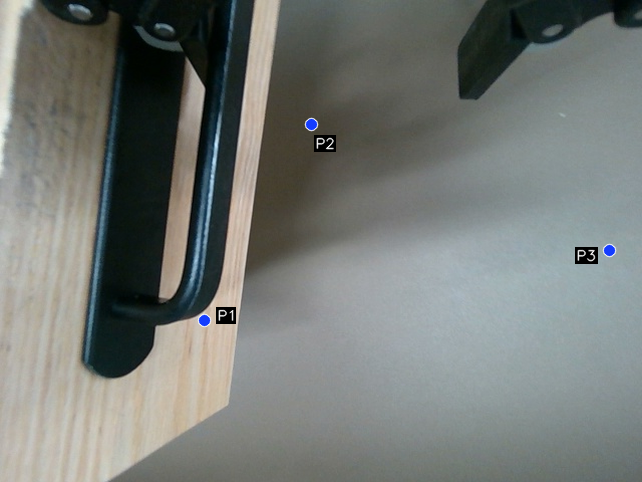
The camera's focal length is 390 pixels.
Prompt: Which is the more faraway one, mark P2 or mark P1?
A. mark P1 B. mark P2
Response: B

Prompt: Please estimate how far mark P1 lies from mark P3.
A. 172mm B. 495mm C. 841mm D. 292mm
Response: D

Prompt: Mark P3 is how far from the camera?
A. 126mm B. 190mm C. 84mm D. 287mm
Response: D

